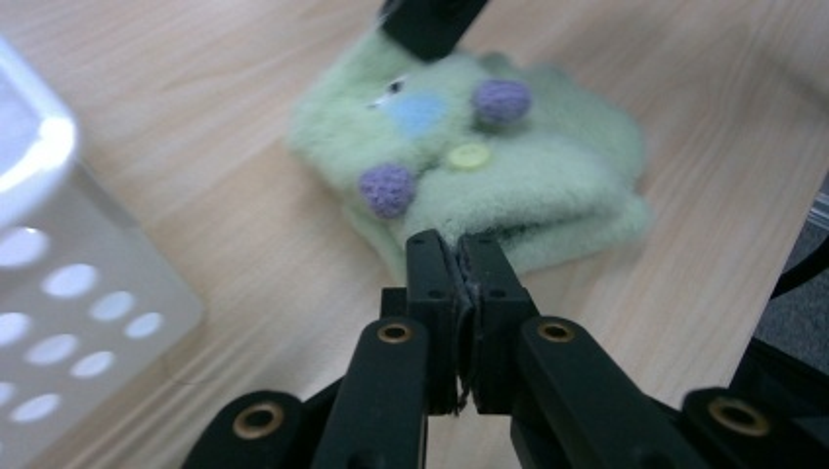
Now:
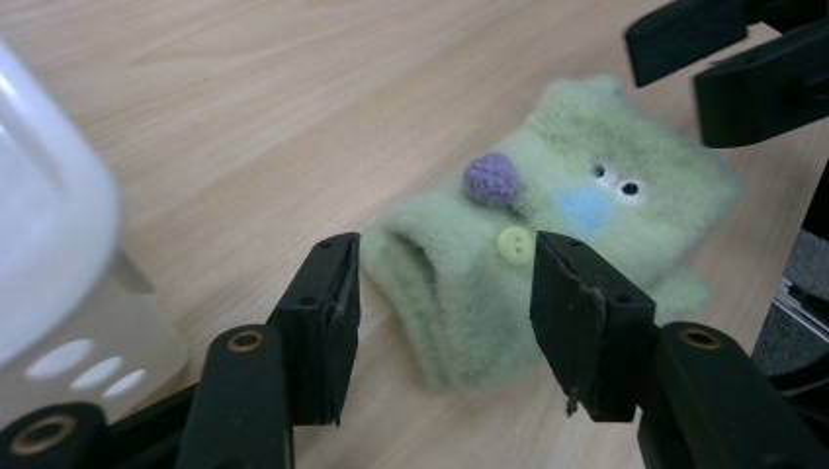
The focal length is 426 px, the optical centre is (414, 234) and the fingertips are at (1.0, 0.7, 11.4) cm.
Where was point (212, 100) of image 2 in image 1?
[224, 109]
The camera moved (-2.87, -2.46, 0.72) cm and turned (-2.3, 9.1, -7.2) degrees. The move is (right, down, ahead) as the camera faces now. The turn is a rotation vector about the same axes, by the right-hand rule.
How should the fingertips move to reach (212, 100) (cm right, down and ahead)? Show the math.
Match in image 1: (224, 109)
Lens distortion: small
Without the rotation = (224, 109) rotated by (2.3, -9.1, 7.2) degrees = (153, 48)
Parallax in x = 153 - 212 = -59 px
Pixels from centre = 153 - 414 = -261 px
Depth = (focal length · move right - pixels from centre · move ahead) / parallax = (426 · (-2.87) - (-261) · 0.72) / (-59) = (-1222.62 - (-187.92)) / (-59) = -1034.7 / (-59) = 17.5 cm
Right of the camera = (x - centre x) · depth / focal length = (212 - 414) · 17.5 / 426 = -8.3 cm
Down from the camera = (y - centre y) · depth / focal length = (100 - 234) · 17.5 / 426 = -5.5 cm
From the fingertips = (right, down, depth) - fingertips = (-8.3, -5.5, 17.5) - (1.0, 0.7, 11.4) = (-9.3, -6.2, 6.1) cm
Would closing now pinch that exact spot? no
